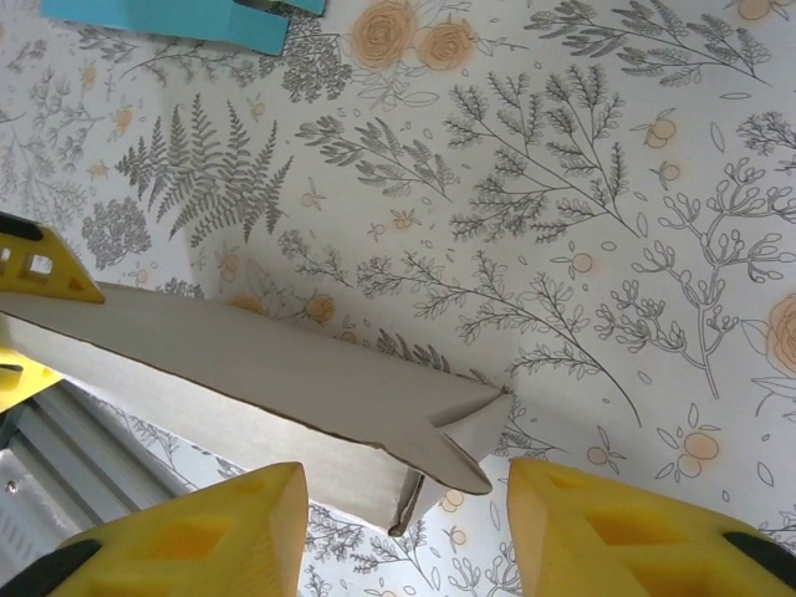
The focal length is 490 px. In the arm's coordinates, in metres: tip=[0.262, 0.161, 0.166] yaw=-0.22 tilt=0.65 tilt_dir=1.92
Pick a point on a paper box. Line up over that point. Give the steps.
Paper box: at (386, 432)
Spot straight below the gripper: (439, 460)
Error right in the image ≈ -0.014 m
Error up in the image ≈ 0.006 m
Image right, in the arm's axes = (cos(yaw), sin(yaw)) = (cos(-0.22), sin(-0.22)) = (0.976, -0.218)
Image up, in the arm's axes = (-sin(yaw), cos(yaw)) = (0.218, 0.976)
Move = error right × image right + error up × image up = -0.014 × (0.976, -0.218) + 0.006 × (0.218, 0.976) = (-0.012, 0.009) m
Goal = tip + move = (0.262, 0.161) + (-0.012, 0.009) = (0.250, 0.170) m
Length of the move = √((-0.012)² + 0.009²) = 0.015 m
Lined up before moving (within 0.02 m)? 0.015 < 0.02, so yes
